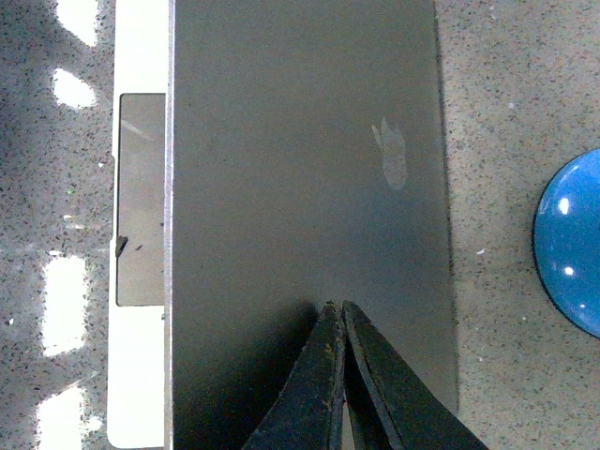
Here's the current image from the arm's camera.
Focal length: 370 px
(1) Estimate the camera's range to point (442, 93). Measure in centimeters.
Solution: 26.5
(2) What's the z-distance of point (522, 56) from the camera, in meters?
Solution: 0.274
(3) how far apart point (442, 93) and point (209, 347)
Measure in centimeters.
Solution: 25.4
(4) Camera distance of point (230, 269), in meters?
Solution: 0.084
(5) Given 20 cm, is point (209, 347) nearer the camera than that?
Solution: yes
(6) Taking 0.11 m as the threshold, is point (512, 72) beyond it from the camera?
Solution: yes
